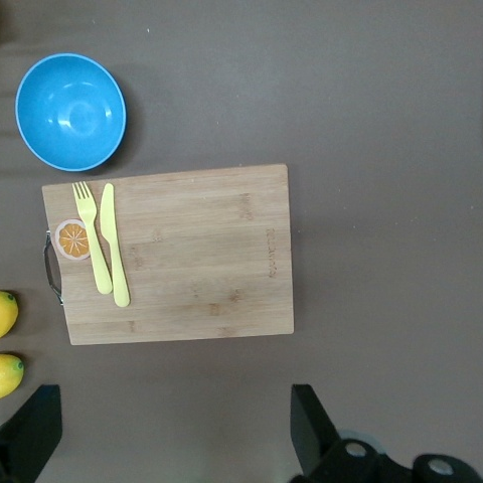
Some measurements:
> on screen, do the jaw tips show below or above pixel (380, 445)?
above
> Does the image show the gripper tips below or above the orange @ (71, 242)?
below
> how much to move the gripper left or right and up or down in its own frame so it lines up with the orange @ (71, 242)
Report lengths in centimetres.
left 17.1 centimetres / up 3.4 centimetres
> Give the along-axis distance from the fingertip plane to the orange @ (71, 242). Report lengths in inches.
15.0 inches
